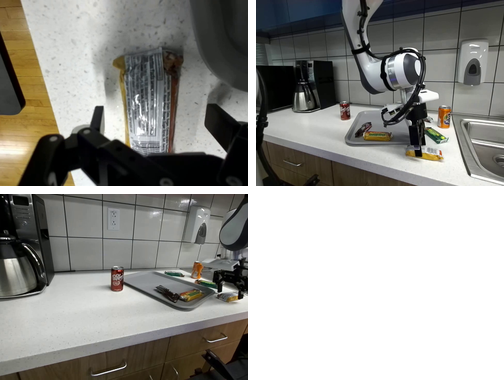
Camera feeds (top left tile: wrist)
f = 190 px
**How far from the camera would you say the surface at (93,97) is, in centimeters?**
roughly 17.5 cm

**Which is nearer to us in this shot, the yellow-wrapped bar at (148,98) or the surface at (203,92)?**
the yellow-wrapped bar at (148,98)

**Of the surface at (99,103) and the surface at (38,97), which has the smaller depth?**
the surface at (99,103)

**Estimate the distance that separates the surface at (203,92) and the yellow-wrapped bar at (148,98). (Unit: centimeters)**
roughly 5.4 cm

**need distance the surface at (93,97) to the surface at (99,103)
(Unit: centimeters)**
roughly 0.8 cm

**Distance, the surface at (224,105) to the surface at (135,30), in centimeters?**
roughly 10.1 cm

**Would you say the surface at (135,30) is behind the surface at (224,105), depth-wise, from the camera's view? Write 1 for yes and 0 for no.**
0

